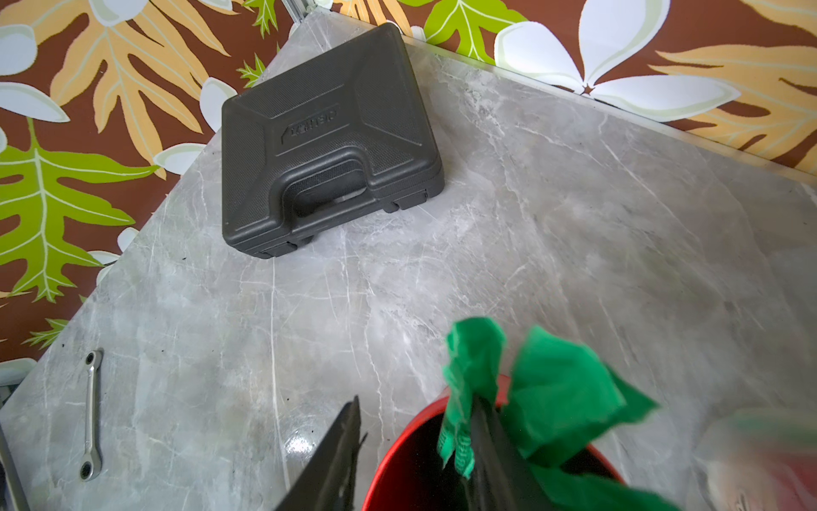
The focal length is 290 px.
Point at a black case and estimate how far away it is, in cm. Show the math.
Location: (330, 153)
Edges: (222, 181), (423, 106)
Size in the image = sqrt((423 - 222)^2 + (181 - 106)^2) = 215 px
Physical size ≈ 22.5 cm
Distance = focal length * physical size / size in the image = 290 * 22.5 / 215 = 30.3 cm
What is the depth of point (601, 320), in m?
0.243
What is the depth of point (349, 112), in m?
0.289
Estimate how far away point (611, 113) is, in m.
0.291
